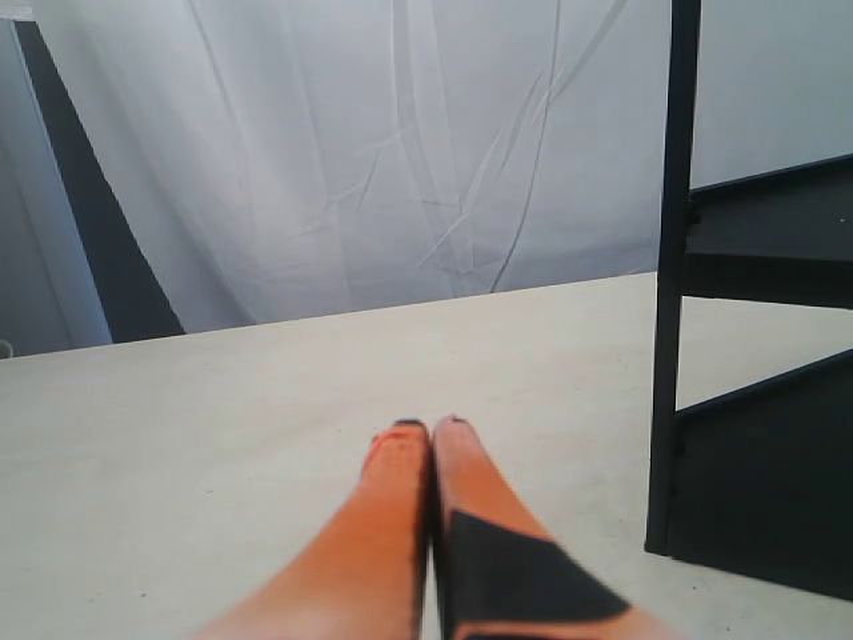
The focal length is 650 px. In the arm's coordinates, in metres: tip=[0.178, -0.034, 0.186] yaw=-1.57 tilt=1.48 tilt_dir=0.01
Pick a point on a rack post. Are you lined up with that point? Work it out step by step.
Rack post: at (673, 267)
Where the gripper would land if it went straight down: below the image
Gap right in the image ≈ 0.110 m
Gap up in the image ≈ 0.184 m
Image right, in the arm's axes = (cos(yaw), sin(yaw)) = (cos(-1.57), sin(-1.57)) = (0.001, -1.000)
Image up, in the arm's axes = (-sin(yaw), cos(yaw)) = (1.000, 0.001)
Move = gap right × image right + gap up × image up = 0.110 × (0.001, -1.000) + 0.184 × (1.000, 0.001) = (0.184, -0.110) m
New position = tip + move = (0.178, -0.034) + (0.184, -0.110) = (0.362, -0.144) m
Length of the move = √(0.184² + (-0.110)²) = 0.214 m
Lined up (within 0.02 m)? 0.214 ≥ 0.02, so no
